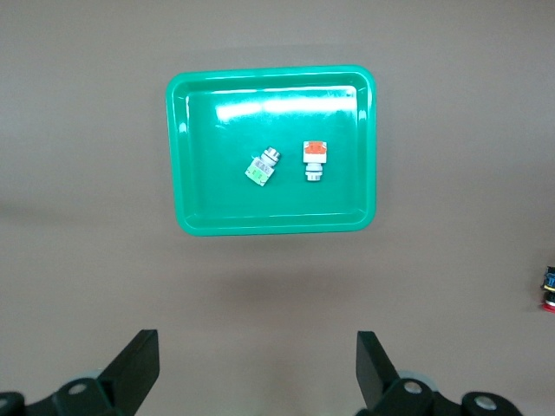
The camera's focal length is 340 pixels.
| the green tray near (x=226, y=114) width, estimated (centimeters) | 33.0 |
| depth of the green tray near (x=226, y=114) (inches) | 22.1 |
